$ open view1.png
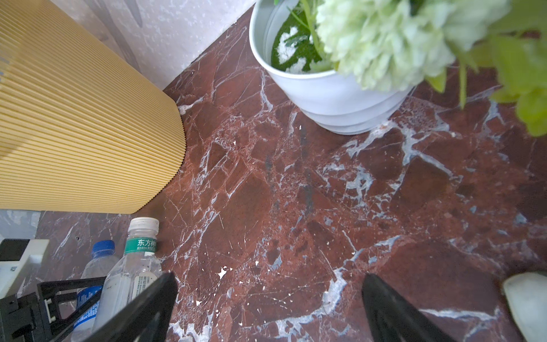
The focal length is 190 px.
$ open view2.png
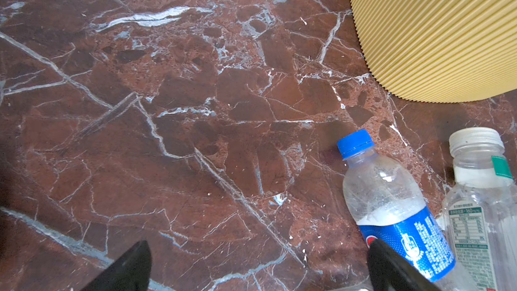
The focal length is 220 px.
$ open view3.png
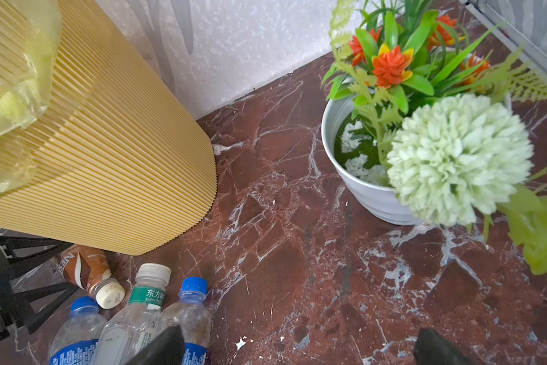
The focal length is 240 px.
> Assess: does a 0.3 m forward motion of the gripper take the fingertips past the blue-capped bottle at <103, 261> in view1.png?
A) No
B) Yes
B
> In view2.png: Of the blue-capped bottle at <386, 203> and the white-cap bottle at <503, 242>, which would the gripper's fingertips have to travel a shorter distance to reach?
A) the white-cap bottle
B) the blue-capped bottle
B
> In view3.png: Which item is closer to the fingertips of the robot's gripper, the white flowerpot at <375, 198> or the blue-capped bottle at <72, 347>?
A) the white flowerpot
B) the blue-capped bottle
A
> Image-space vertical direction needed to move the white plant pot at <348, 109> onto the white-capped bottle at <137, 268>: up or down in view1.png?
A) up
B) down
B
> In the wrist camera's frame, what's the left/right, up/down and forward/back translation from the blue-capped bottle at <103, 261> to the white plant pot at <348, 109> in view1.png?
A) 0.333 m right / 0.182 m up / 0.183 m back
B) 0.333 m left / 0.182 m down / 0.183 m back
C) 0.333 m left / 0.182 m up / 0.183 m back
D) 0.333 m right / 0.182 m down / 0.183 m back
A
